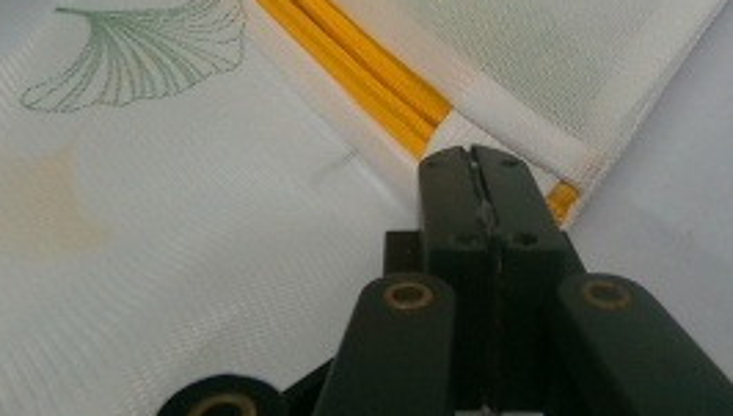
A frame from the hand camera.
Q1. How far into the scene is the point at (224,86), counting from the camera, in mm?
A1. 126 mm

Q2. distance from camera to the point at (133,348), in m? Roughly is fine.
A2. 0.10 m

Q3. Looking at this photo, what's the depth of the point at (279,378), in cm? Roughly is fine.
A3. 10 cm

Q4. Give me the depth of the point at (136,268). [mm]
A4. 109 mm

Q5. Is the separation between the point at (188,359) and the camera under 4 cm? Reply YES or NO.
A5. NO

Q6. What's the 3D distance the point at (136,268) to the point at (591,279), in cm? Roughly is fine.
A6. 8 cm

